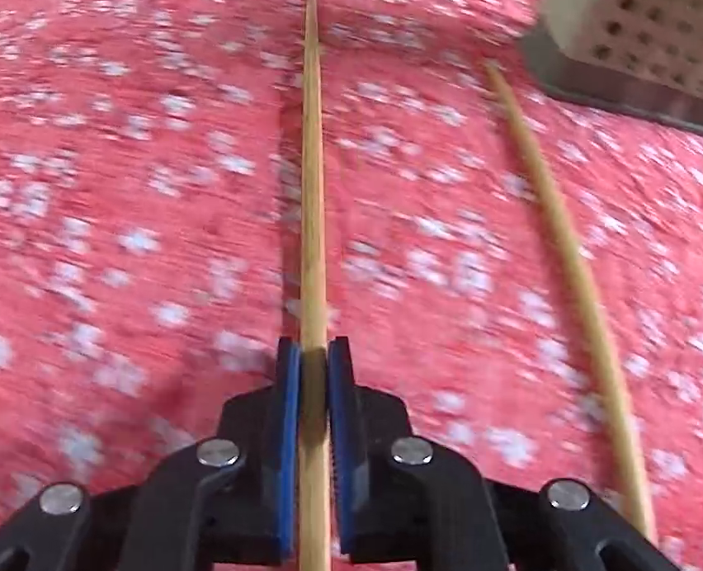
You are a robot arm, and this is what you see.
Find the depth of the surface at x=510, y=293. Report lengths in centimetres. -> 15.5 centimetres.
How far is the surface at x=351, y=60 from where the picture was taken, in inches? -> 8.2 inches.
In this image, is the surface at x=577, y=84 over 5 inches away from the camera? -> Yes.
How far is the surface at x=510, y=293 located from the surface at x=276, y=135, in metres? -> 0.097 metres.
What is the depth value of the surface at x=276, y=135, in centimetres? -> 17.5 centimetres.
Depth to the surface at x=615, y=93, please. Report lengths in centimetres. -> 21.8 centimetres.
